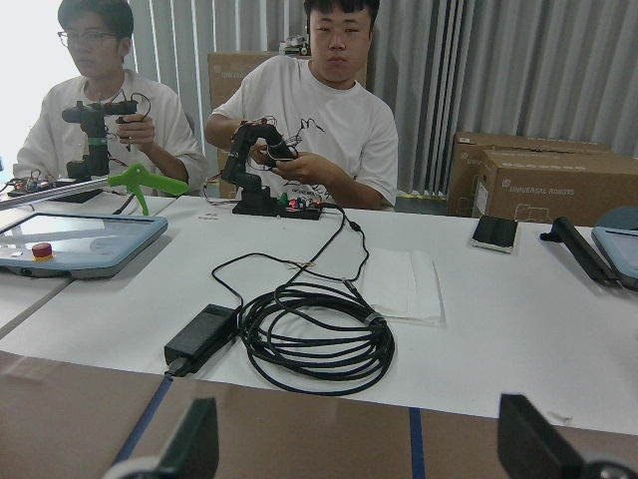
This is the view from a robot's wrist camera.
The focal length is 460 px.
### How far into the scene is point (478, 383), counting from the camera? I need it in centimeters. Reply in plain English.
The range from the camera to point (478, 383) is 56.9 cm.

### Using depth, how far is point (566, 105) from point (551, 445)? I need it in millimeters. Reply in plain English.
The distance separating point (566, 105) and point (551, 445) is roughly 3364 mm.

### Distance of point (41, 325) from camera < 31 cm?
No

